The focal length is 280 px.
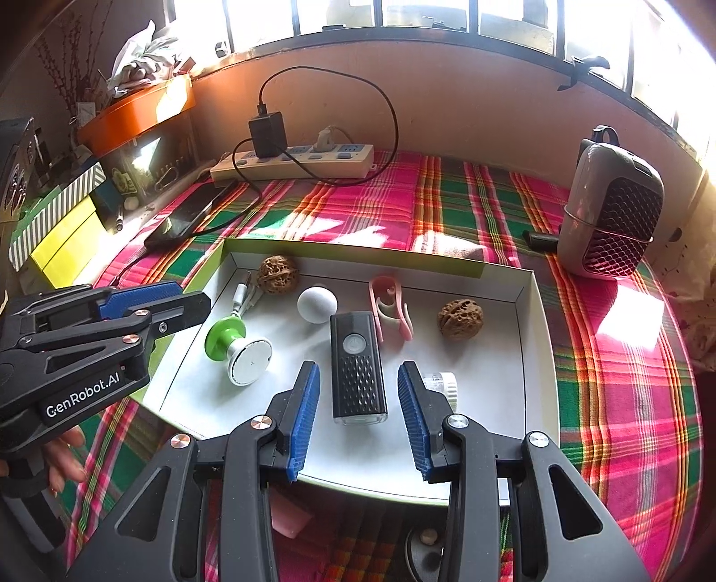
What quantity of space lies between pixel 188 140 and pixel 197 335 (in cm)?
48.0

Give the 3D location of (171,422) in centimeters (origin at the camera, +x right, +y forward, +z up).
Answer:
(-9.7, 11.0, -6.4)

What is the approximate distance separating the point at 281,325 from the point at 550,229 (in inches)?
12.20

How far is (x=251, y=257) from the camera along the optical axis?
8.54 inches

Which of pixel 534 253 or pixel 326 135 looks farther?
pixel 326 135

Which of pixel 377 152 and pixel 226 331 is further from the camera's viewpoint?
pixel 377 152

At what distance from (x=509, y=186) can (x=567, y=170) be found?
14.3cm

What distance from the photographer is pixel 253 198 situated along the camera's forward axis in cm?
32.8

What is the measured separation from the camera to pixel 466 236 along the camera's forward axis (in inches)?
9.79

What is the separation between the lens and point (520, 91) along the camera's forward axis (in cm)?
26.0

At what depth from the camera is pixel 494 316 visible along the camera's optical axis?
0.599 feet

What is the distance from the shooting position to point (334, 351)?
151 millimetres

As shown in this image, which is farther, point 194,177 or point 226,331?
point 194,177

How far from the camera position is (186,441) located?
6.4 cm

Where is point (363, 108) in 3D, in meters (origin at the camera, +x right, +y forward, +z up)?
(0.011, 0.365, 0.309)

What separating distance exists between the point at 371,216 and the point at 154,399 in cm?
25.6

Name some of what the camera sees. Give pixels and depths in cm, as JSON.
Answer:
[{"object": "tray", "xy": [533, 340], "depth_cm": 14.9}, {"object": "black light", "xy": [358, 367], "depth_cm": 14.2}]

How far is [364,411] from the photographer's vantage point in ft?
0.414
